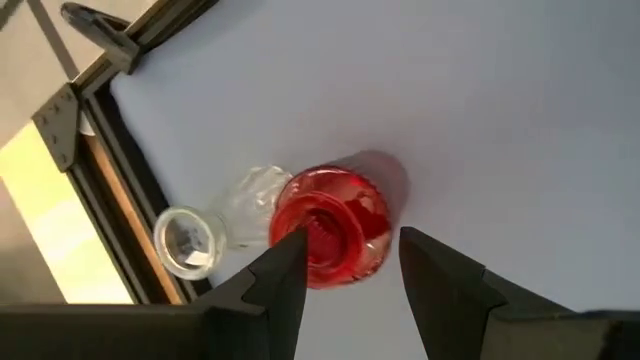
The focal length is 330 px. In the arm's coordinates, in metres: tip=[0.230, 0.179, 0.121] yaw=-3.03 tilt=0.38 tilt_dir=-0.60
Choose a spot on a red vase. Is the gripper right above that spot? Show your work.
Red vase: at (330, 229)
Where the gripper would land: (361, 228)
Gap right in the picture ~ -0.012 m
Gap up in the picture ~ -0.001 m
Picture right, in the arm's axes = (cos(yaw), sin(yaw)) = (cos(-3.03), sin(-3.03)) = (-0.994, -0.111)
Picture up, in the arm's axes = (-sin(yaw), cos(yaw)) = (0.111, -0.994)
Move = gap right * picture right + gap up * picture up = -0.012 * (-0.994, -0.111) + (-0.001) * (0.111, -0.994) = (0.012, 0.002) m
Target = tip + move = (0.230, 0.179) + (0.012, 0.002) = (0.242, 0.181) m
Length of the move = sqrt(0.012**2 + 0.002**2) = 0.012 m
Lined up (within 0.02 m)? 0.012 < 0.02, so yes
